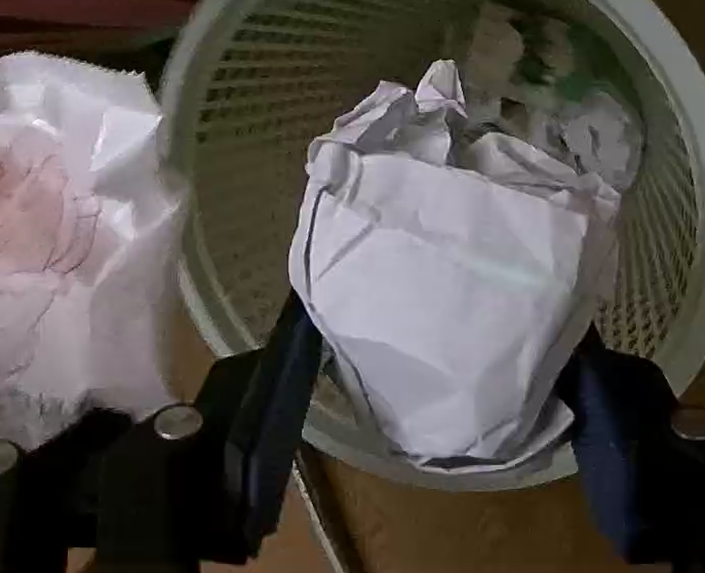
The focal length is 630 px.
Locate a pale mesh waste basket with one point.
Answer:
(692, 126)

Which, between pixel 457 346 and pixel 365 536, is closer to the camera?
pixel 457 346

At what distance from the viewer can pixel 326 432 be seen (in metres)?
0.303

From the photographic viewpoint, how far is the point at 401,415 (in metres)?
0.099

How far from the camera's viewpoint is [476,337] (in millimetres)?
90

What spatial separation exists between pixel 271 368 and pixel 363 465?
0.213 metres

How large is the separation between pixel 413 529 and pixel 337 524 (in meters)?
0.089

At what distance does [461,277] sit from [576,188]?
0.025m

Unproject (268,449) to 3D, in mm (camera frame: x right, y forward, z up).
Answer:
(-12, 88, -23)

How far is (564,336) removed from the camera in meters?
0.090

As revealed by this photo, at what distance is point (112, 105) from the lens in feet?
0.412

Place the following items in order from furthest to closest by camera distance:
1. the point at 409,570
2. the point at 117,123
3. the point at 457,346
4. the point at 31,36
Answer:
1. the point at 409,570
2. the point at 31,36
3. the point at 117,123
4. the point at 457,346

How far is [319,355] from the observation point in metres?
0.111

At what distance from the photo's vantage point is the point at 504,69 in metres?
0.321

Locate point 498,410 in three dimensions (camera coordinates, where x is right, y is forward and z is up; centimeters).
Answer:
(2.1, 9.1, -1.9)

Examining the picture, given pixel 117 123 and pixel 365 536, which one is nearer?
pixel 117 123

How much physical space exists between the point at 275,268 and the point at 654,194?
20.2 cm

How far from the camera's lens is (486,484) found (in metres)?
0.269
